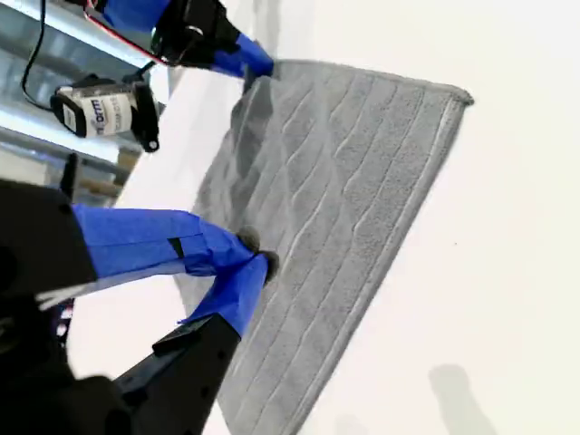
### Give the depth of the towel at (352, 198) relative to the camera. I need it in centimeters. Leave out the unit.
25.9

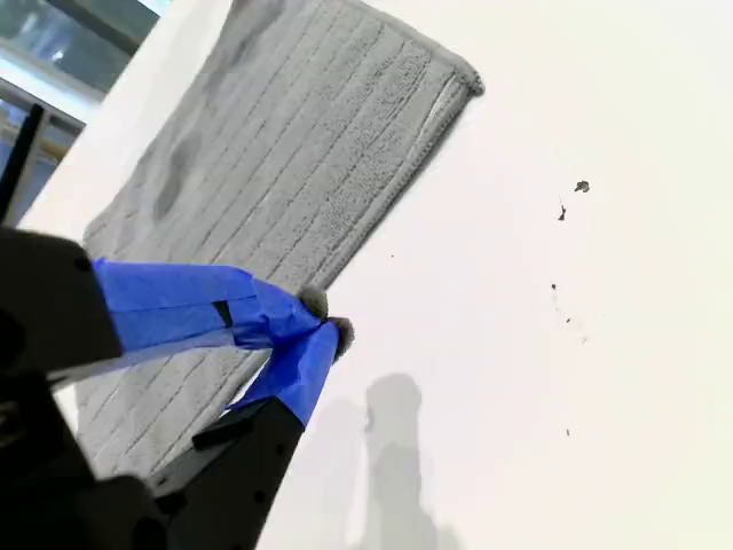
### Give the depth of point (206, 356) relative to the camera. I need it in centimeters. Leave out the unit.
23.2

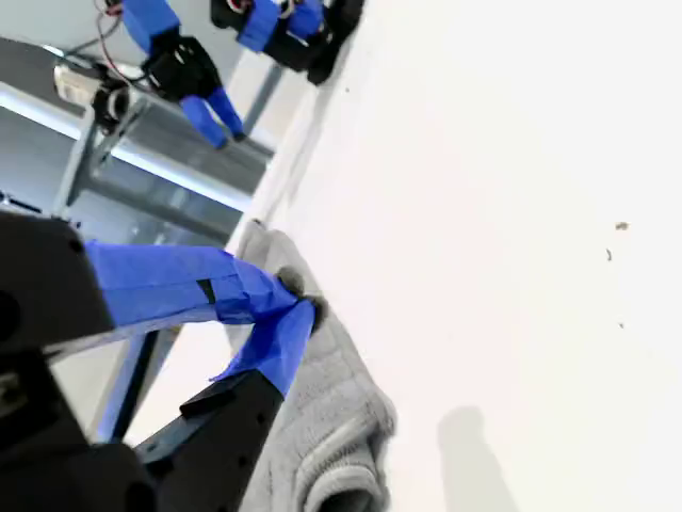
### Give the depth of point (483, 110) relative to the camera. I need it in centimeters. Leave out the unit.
22.7

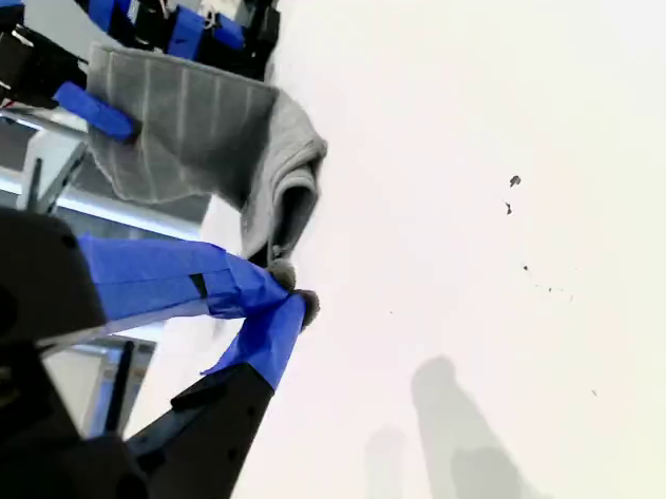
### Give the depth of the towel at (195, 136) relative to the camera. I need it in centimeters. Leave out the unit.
38.5

